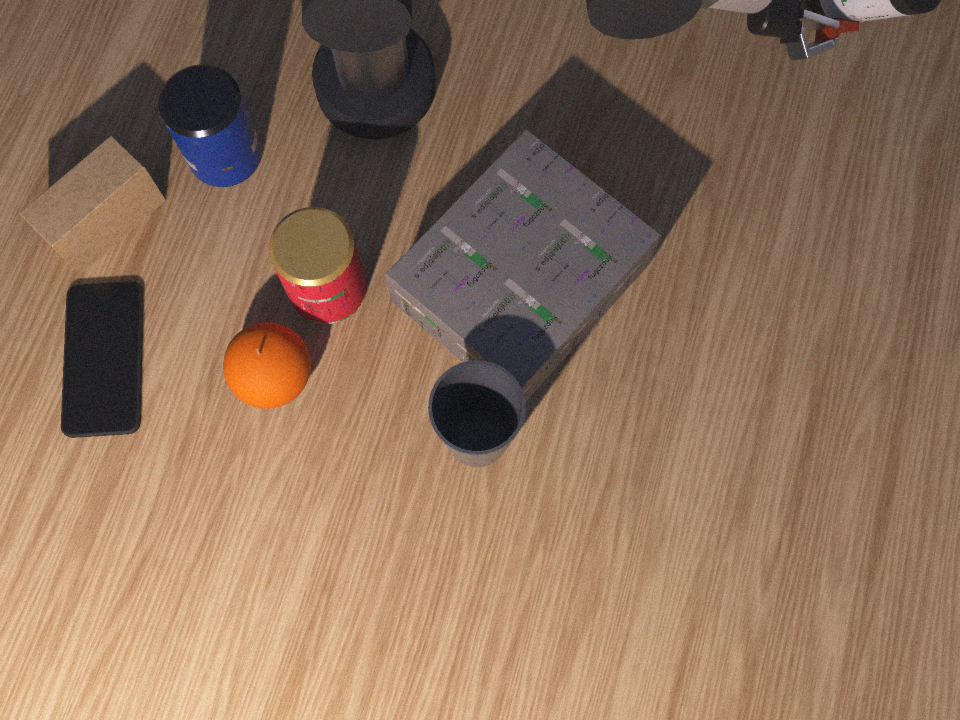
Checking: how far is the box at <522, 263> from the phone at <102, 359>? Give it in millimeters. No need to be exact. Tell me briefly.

Looks like 401 mm.

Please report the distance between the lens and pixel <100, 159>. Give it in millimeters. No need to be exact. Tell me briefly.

About 1025 mm from the camera.

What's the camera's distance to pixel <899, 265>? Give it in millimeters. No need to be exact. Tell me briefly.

Looks like 1072 mm.

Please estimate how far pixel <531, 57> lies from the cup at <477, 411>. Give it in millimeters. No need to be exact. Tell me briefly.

About 377 mm apart.

